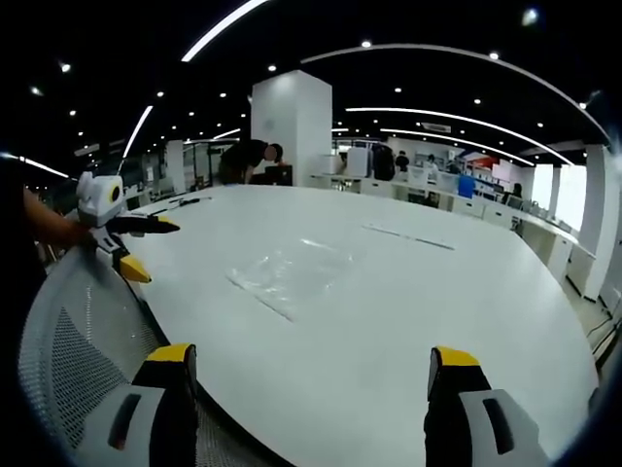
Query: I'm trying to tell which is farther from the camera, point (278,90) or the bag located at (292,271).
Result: point (278,90)
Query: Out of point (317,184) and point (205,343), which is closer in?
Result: point (205,343)
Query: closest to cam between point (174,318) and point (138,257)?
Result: point (174,318)
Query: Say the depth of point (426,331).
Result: 22.9 centimeters
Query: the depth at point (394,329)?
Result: 24.0 centimeters
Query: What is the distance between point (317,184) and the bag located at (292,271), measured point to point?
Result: 271.9 centimeters
